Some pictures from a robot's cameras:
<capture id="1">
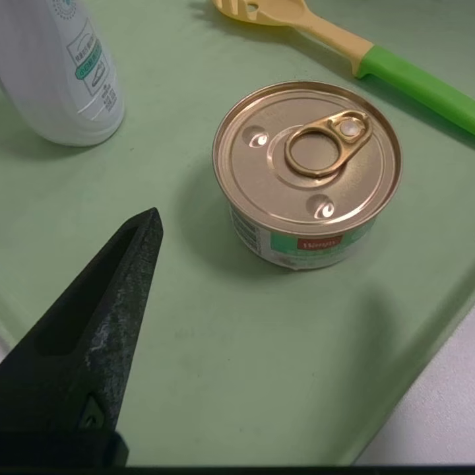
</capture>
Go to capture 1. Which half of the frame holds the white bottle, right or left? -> Left
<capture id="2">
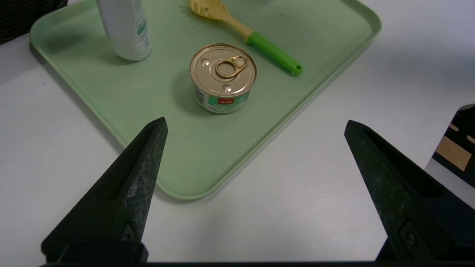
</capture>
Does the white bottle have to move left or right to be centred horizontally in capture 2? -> Right
